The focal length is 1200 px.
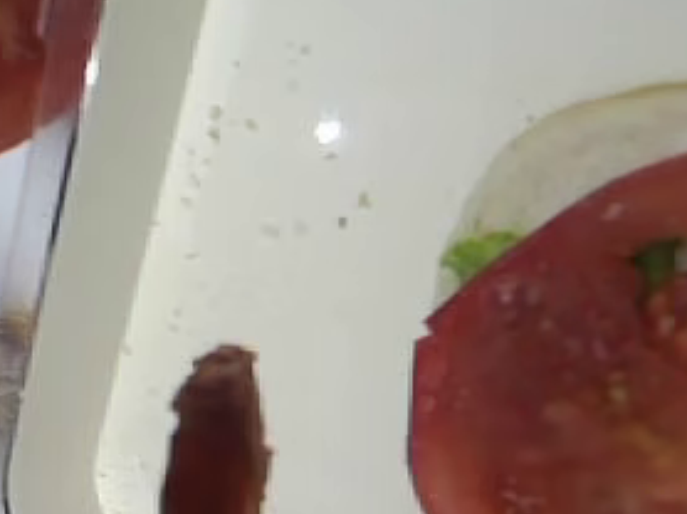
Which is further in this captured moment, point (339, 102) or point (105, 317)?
point (105, 317)

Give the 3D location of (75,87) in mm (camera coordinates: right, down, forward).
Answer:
(-61, -39, 273)

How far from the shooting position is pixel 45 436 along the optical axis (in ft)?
1.008

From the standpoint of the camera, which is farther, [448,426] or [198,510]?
[448,426]

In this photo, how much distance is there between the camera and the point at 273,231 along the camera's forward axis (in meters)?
0.274

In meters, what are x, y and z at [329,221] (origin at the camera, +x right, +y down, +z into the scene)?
(-0.003, -0.008, 0.265)

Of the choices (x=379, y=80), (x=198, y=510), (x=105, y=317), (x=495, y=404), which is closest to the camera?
(x=198, y=510)

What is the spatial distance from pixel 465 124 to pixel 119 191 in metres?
0.089

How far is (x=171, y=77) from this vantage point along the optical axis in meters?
0.280

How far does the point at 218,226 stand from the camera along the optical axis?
0.284 metres

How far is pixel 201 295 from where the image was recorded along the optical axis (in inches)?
11.41

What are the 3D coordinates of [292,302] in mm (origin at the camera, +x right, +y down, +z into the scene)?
(-11, 10, 274)

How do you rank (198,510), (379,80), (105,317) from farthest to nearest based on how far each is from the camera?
1. (105,317)
2. (379,80)
3. (198,510)

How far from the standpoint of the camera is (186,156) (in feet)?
0.943

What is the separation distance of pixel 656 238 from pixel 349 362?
3.47 inches

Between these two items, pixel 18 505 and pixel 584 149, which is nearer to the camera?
pixel 584 149

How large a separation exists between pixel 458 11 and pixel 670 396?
0.087 m

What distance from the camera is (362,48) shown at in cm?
25.5

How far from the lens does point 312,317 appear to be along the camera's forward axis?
27.1 centimetres

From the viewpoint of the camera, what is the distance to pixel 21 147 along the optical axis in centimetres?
32.7

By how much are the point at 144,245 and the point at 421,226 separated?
81mm

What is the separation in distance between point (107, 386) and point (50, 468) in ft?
0.089

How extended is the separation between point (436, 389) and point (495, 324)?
1.6cm
